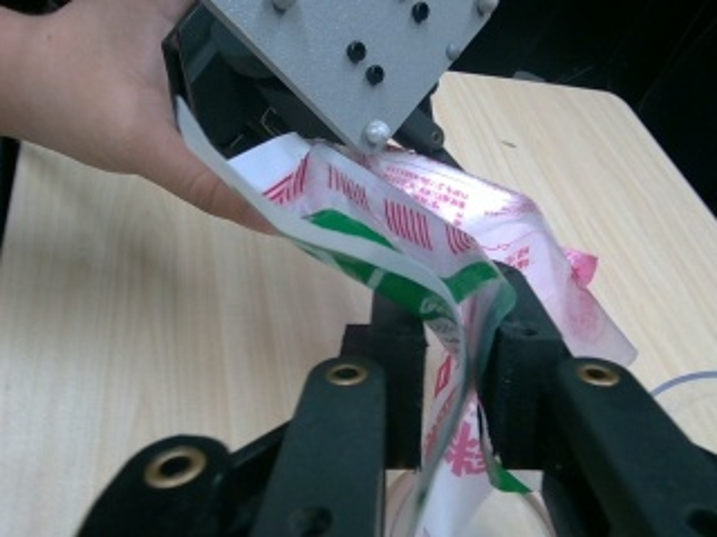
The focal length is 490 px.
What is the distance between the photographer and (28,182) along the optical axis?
12.14 inches

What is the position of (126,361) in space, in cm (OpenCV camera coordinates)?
(-11.8, 4.8, 26.0)

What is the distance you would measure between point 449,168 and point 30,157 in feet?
0.89

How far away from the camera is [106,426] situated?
241mm

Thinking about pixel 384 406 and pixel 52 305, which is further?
pixel 52 305

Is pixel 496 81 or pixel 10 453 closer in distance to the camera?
pixel 10 453

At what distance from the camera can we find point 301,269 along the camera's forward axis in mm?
317

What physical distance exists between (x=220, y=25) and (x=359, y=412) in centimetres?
13.1

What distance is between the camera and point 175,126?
0.17 meters

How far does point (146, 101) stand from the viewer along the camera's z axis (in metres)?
0.17

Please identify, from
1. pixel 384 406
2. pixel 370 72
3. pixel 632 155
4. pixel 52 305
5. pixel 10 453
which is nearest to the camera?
pixel 384 406

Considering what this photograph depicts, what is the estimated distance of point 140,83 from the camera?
0.563 ft

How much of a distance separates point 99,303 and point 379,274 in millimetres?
239

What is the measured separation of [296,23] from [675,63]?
1550 mm

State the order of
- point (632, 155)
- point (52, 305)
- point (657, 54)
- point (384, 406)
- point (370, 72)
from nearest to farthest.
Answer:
point (384, 406) → point (370, 72) → point (52, 305) → point (632, 155) → point (657, 54)

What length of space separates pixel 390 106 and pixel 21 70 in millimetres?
141

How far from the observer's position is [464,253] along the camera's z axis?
9.1 centimetres

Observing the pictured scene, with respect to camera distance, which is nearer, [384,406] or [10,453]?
[384,406]

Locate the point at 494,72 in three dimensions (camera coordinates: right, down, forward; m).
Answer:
(0.429, -0.619, 1.500)

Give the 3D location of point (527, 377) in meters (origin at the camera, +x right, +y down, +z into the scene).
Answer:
(0.027, 0.017, 0.075)

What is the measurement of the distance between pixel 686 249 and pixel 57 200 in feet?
1.66

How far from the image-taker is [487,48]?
141.7cm

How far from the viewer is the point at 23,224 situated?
292mm
